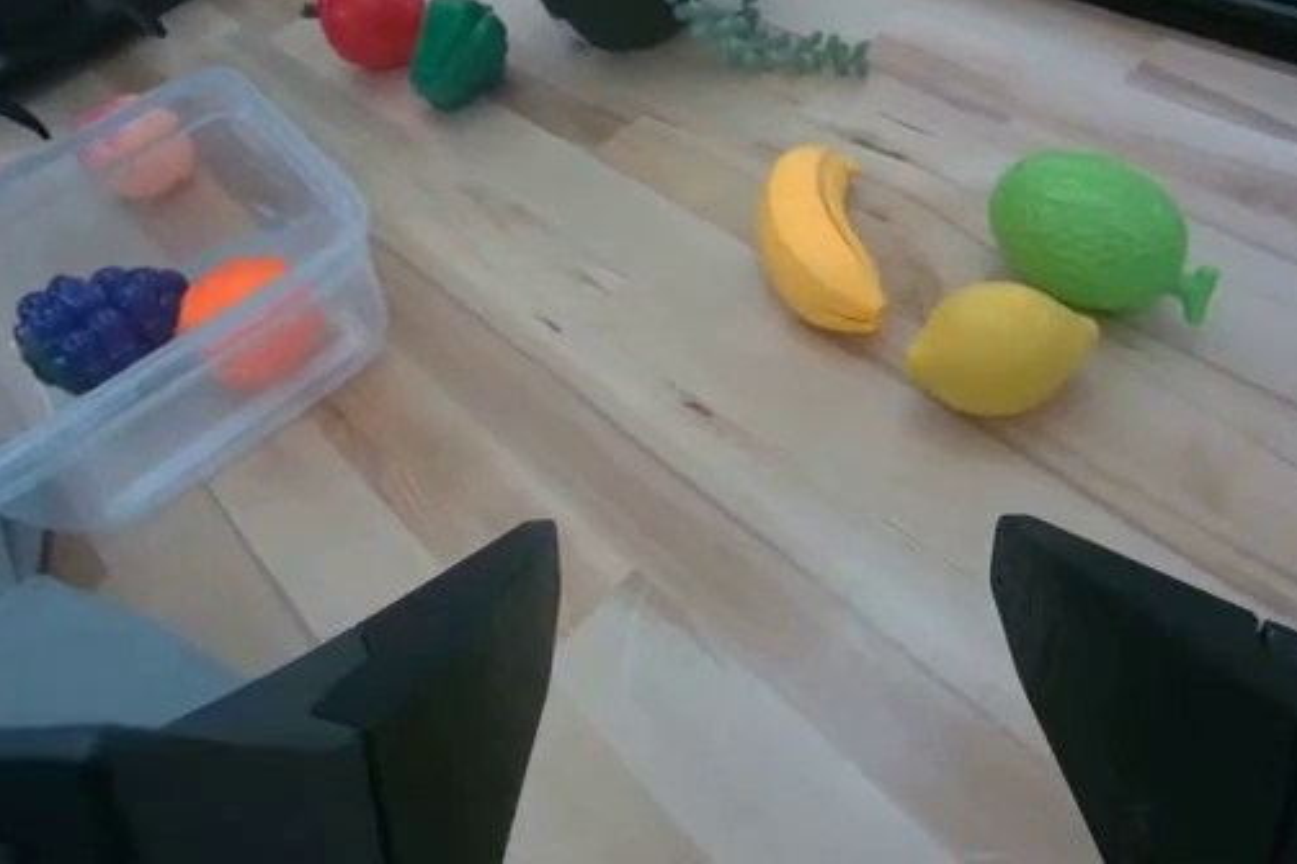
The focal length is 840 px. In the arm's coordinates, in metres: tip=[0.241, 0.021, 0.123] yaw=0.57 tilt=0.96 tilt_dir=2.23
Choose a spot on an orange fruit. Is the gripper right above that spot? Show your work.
Orange fruit: at (279, 339)
Spot straight below the gripper: (810, 770)
Gap right in the image ≈ -0.173 m
Gap up in the image ≈ 0.137 m
Image right, in the arm's axes = (cos(yaw), sin(yaw)) = (cos(0.57), sin(0.57)) = (0.842, 0.540)
Image up, in the arm's axes = (-sin(yaw), cos(yaw)) = (-0.540, 0.842)
Move = gap right · image right + gap up · image up = -0.173 · (0.842, 0.540) + 0.137 · (-0.540, 0.842) = (-0.220, 0.022) m
New position = tip + move = (0.241, 0.021) + (-0.220, 0.022) = (0.021, 0.043) m
Distance to move = √((-0.220)² + 0.022²) = 0.221 m
Lined up (within 0.02 m)? 0.221 ≥ 0.02, so no
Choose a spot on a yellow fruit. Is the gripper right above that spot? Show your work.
Yellow fruit: at (1001, 344)
Spot straight below the gripper: (810, 770)
Gap right in the image ≈ 0.069 m
Gap up in the image ≈ 0.117 m
Image right, in the arm's axes = (cos(yaw), sin(yaw)) = (cos(0.57), sin(0.57)) = (0.842, 0.540)
Image up, in the arm's axes = (-sin(yaw), cos(yaw)) = (-0.540, 0.842)
Move = gap right · image right + gap up · image up = 0.069 · (0.842, 0.540) + 0.117 · (-0.540, 0.842) = (-0.005, 0.136) m
New position = tip + move = (0.241, 0.021) + (-0.005, 0.136) = (0.236, 0.157) m
Distance to move = √((-0.005)² + 0.136²) = 0.136 m
Lined up (within 0.02 m)? 0.136 ≥ 0.02, so no
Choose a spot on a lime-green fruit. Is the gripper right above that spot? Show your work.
Lime-green fruit: at (1089, 228)
Spot straight below the gripper: (810, 770)
Gap right in the image ≈ 0.105 m
Gap up in the image ≈ 0.160 m
Image right, in the arm's axes = (cos(yaw), sin(yaw)) = (cos(0.57), sin(0.57)) = (0.842, 0.540)
Image up, in the arm's axes = (-sin(yaw), cos(yaw)) = (-0.540, 0.842)
Move = gap right · image right + gap up · image up = 0.105 · (0.842, 0.540) + 0.160 · (-0.540, 0.842) = (0.002, 0.191) m
New position = tip + move = (0.241, 0.021) + (0.002, 0.191) = (0.243, 0.212) m
Distance to move = √(0.002² + 0.191²) = 0.191 m
Lined up (within 0.02 m)? 0.191 ≥ 0.02, so no
